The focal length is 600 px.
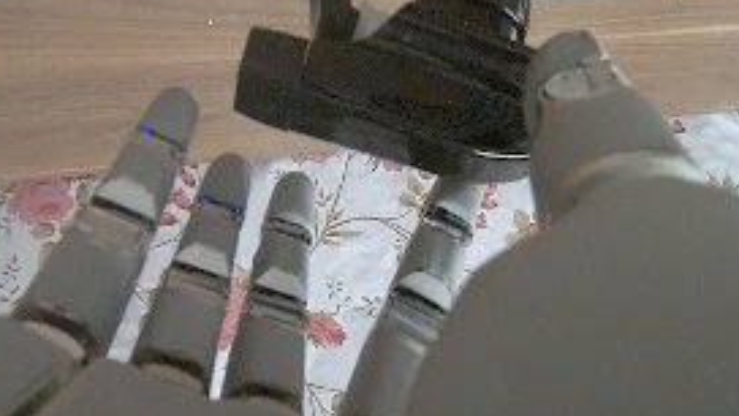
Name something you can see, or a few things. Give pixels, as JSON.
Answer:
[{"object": "black cap", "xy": [400, 61]}]

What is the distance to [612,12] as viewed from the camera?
54.9cm

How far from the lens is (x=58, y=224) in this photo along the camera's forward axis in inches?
22.84

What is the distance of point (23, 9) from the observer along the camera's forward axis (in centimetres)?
38.2

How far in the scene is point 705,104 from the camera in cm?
78.3

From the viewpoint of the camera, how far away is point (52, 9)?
38.8 centimetres

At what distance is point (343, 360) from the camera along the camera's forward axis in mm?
614

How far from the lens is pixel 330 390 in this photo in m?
0.602

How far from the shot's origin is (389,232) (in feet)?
2.193
